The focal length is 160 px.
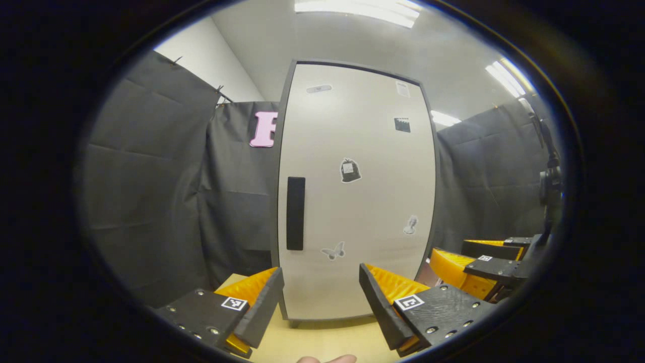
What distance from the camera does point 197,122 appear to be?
2.534 feet

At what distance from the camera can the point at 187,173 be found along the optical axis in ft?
2.347

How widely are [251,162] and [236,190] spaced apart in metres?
0.222

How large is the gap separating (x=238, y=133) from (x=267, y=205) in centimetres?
60.5

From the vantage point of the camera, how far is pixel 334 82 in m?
0.287

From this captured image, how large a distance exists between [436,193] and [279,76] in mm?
2769

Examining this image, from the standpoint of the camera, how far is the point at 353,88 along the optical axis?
28.9 cm

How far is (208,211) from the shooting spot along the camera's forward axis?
819 millimetres

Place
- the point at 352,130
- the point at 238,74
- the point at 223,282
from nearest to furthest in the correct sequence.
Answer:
the point at 352,130, the point at 223,282, the point at 238,74

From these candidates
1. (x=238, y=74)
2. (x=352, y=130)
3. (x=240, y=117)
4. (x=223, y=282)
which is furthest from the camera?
(x=238, y=74)

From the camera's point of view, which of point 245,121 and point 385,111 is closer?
point 385,111

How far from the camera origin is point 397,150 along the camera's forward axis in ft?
0.938

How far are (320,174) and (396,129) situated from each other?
191 millimetres

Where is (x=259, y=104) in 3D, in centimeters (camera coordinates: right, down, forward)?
(-48.1, -70.7, 105.5)

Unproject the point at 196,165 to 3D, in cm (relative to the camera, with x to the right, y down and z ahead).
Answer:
(-79.0, -13.8, 80.0)

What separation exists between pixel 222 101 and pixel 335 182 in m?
1.460

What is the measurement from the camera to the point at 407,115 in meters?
0.295

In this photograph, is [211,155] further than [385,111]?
Yes

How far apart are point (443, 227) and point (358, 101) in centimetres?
106.9

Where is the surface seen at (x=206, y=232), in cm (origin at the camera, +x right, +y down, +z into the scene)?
(-72.9, 34.9, 80.2)

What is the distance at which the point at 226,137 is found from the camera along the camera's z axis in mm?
933

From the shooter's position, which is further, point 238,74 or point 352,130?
point 238,74

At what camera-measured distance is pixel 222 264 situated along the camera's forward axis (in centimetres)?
79.0
